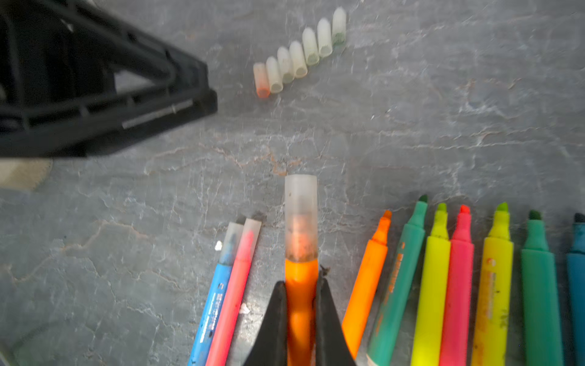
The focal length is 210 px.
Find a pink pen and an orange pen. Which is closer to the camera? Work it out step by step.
Pink pen: pixel (455, 321), depth ≈ 13.6 cm
Orange pen: pixel (301, 264), depth ≈ 8.6 cm
Depths: 8.6 < 13.6
Answer: orange pen
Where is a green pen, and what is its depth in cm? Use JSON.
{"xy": [388, 318], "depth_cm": 14.6}
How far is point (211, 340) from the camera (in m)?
0.174
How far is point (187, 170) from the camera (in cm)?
24.3
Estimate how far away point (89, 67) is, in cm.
11.7
